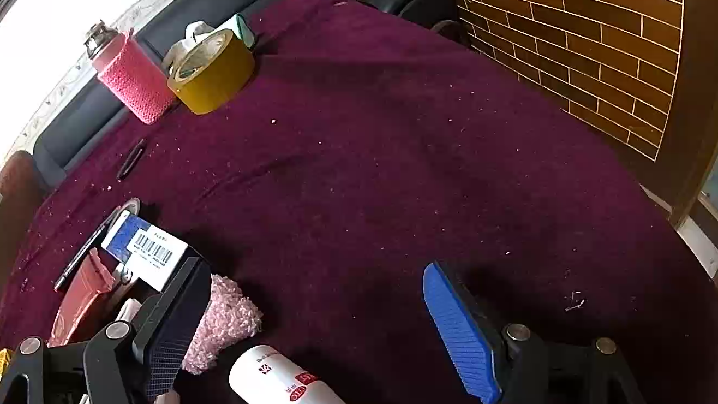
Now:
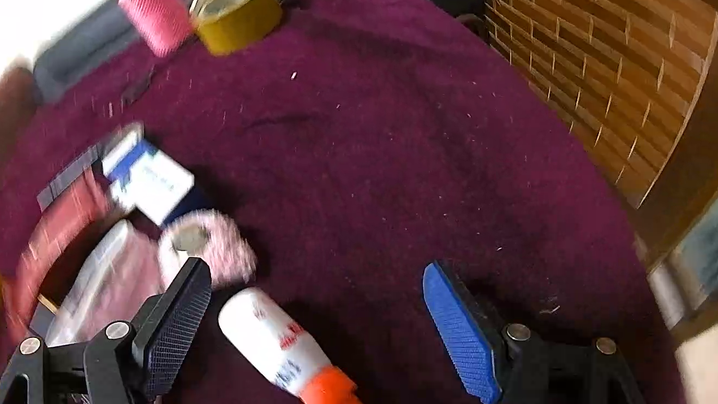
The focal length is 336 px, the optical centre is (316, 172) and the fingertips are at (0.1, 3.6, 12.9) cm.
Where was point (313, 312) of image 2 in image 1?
[323, 357]
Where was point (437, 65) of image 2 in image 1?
[413, 78]
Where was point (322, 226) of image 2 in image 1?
[320, 267]
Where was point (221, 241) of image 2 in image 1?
[222, 303]
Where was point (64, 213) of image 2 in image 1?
[74, 292]
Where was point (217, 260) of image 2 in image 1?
[219, 320]
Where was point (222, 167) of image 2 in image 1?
[217, 226]
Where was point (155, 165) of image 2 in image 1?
[153, 234]
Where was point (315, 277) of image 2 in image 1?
[319, 321]
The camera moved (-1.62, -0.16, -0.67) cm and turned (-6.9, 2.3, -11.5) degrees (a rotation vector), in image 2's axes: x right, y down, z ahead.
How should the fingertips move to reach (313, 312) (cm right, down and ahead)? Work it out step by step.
Match in image 1: (323, 357)
Lens distortion: noticeable, but triangulation still works here
With the camera's turn undone = (323, 357) rotated by (6.9, -2.3, 11.5) degrees = (278, 304)
Shift in x = 278 - 313 = -35 px
Pixels from centre = 278 - 316 = -38 px
Depth = (focal length * move right - pixels from centre * move ahead) / shift = (336 * (-1.62) - (-38) * (-0.67)) / (-35) = (-544.32 - 25.46) / (-35) = -569.78 / (-35) = 16.3 cm
Right of the camera ≈ -0.2 cm
Down from the camera ≈ 7.3 cm
Offset = (right, down, depth) - fingertips = (-0.2, 7.3, 16.3) - (0.1, 3.6, 12.9) = (-0.3, 3.7, 3.4) cm
Is that point where the fingertips would close? no
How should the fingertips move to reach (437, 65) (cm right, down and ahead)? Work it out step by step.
Match in image 1: (413, 78)
Lens distortion: too large to triangulate
Estimated depth ≈ 22.5 cm
Right of the camera ≈ 8.8 cm
Down from the camera ≈ -7.8 cm
Offset = (right, down, depth) - fingertips = (8.8, -7.8, 22.5) - (0.1, 3.6, 12.9) = (8.7, -11.4, 9.6) cm
Is that point where the fingertips would close? no
